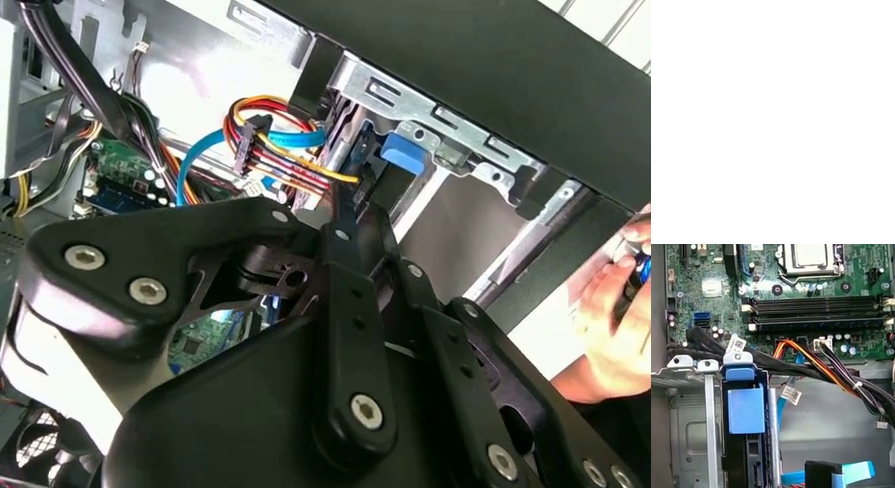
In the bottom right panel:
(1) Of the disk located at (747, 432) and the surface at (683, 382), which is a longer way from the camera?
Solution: That would be the surface at (683, 382).
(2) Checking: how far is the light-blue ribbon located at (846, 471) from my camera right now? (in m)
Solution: 0.130 m, roughly.
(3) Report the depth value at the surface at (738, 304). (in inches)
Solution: The surface at (738, 304) sits about 12.7 in away.
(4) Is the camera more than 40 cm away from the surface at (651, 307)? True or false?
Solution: False
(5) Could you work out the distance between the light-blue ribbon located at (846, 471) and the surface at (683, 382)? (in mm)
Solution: Just about 162 mm.
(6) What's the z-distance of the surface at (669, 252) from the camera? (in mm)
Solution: Estimated at 322 mm.
